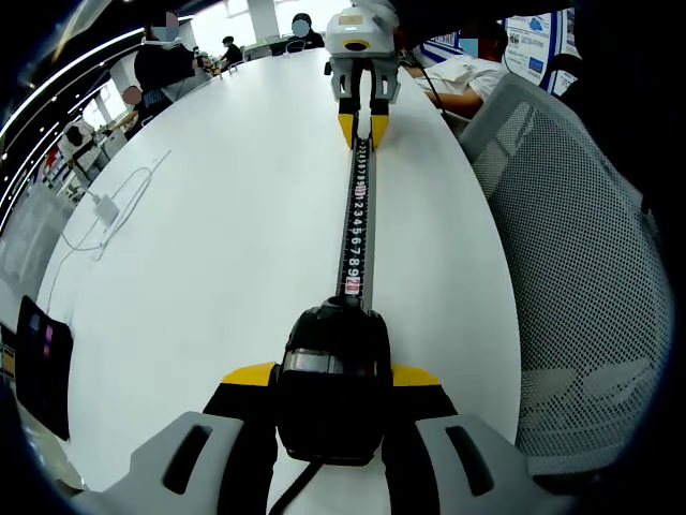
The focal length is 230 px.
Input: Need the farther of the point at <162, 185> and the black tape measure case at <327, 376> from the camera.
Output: I think the point at <162, 185>.
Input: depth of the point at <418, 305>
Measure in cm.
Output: Looks like 17.0 cm.
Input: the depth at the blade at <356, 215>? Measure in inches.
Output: That's 8.3 in.
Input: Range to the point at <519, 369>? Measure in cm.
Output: Around 13.1 cm.
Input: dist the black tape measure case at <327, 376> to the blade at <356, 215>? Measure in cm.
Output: Approximately 16.1 cm.
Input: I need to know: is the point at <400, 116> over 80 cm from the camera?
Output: no
